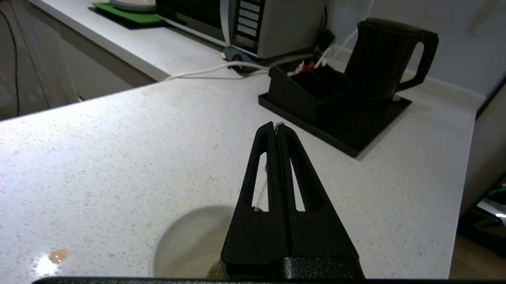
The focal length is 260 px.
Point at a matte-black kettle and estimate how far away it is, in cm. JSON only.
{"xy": [389, 38], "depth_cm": 54.2}
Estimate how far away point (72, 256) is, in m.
0.252
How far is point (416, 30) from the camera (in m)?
0.547
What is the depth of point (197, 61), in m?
0.714
